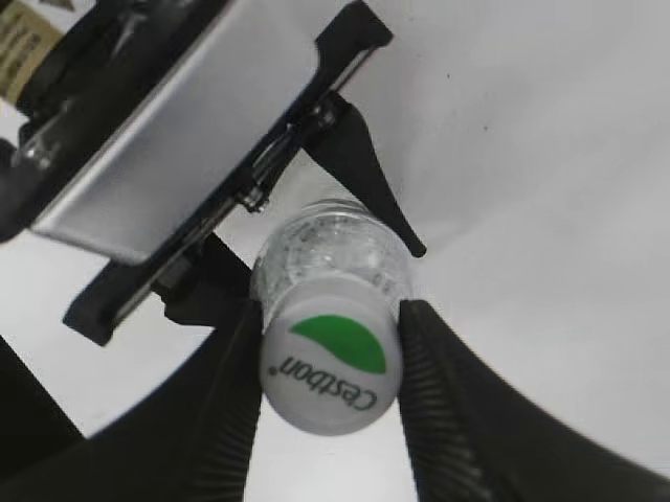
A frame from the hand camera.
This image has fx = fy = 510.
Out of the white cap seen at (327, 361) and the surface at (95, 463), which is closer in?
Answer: surface at (95, 463)
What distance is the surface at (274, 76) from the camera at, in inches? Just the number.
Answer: 4.4
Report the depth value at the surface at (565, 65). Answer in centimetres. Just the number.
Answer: 25.7
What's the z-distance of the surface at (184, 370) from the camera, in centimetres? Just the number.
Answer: 8.7
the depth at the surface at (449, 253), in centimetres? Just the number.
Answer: 27.8
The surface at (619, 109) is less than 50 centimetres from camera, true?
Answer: Yes
